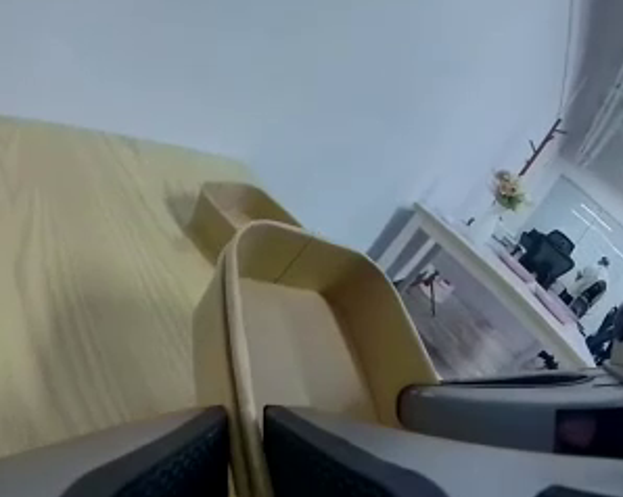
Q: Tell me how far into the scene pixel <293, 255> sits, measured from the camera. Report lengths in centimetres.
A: 17.8 cm or so.
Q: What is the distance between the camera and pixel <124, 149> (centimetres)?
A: It's roughly 37.0 cm from the lens.
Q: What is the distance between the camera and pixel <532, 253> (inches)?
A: About 138.2 in.
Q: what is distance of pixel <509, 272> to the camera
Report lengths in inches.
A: About 51.3 in from the camera.
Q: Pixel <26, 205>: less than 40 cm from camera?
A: yes
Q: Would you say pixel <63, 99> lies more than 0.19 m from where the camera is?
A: yes
